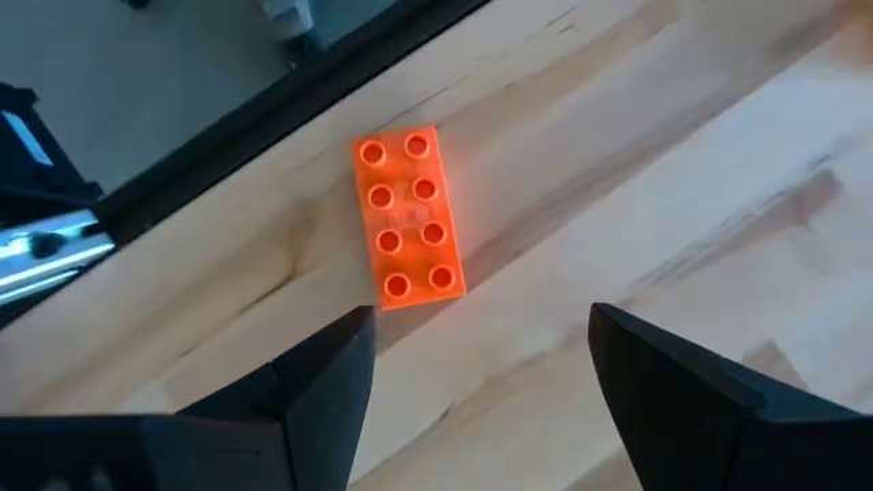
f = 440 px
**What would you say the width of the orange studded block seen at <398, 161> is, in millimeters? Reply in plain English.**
The breadth of the orange studded block seen at <398, 161> is about 32 mm.

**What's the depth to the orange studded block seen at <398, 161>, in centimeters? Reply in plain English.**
The orange studded block seen at <398, 161> appears at a camera distance of 16.4 cm.

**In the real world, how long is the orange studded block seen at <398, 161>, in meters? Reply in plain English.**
Taking its longest dimension, the orange studded block seen at <398, 161> measures about 0.065 m.

